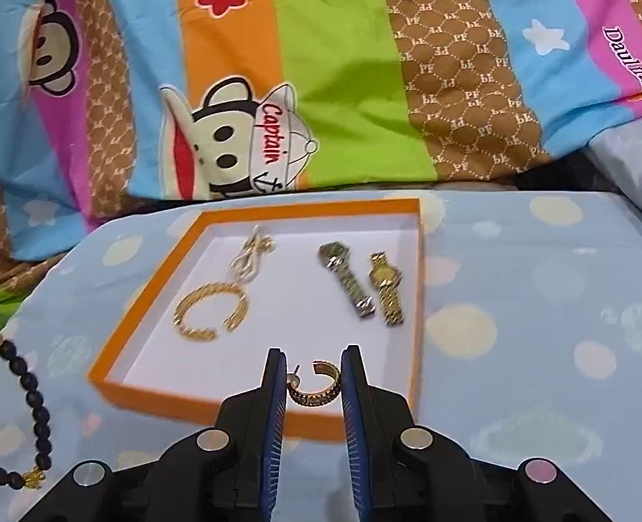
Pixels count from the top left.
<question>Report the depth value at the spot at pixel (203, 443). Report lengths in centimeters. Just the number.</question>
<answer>8</answer>
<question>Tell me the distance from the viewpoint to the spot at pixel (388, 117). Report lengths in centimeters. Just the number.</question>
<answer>47</answer>
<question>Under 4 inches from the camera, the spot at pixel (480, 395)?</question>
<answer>No.</answer>
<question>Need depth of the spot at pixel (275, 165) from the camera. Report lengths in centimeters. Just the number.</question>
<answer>49</answer>
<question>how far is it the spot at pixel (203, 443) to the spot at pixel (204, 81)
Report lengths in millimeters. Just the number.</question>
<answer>504</answer>
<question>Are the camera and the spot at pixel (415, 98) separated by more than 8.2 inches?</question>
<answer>Yes.</answer>
